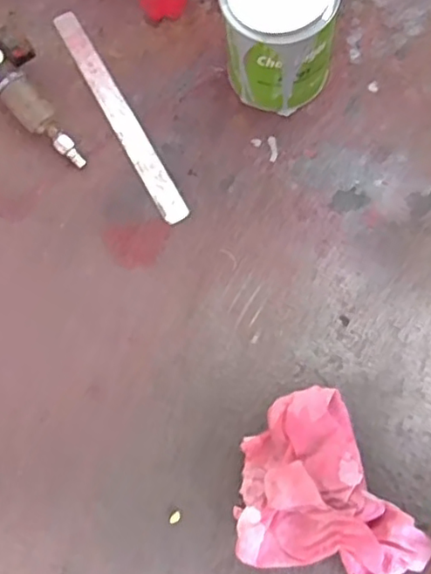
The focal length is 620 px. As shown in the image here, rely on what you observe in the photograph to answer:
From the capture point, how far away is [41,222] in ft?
2.102

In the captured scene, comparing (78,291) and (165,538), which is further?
(78,291)

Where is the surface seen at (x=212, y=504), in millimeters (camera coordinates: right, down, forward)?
(-1, 191, 569)

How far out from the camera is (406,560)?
517 millimetres

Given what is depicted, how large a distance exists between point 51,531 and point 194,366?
0.189 meters

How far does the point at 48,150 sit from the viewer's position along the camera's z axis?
65.8 cm

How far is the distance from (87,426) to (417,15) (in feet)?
1.835

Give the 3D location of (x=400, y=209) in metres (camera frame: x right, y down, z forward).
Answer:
(0.190, -0.080, 0.615)

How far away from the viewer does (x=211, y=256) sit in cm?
62.2

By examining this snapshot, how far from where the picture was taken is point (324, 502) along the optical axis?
0.516m

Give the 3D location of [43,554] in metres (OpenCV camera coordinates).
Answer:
(-0.149, 0.231, 0.571)

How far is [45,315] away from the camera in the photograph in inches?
24.38

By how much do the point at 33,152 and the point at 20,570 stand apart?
39.9 centimetres

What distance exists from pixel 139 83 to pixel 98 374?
1.032 ft

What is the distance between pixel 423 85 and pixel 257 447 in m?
0.416

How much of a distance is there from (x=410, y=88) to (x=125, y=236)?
0.345 m

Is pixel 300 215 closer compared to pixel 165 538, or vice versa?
pixel 165 538

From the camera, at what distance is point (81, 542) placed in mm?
571

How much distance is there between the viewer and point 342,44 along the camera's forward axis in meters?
0.658

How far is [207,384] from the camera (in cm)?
59.2

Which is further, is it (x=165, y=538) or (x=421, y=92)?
(x=421, y=92)
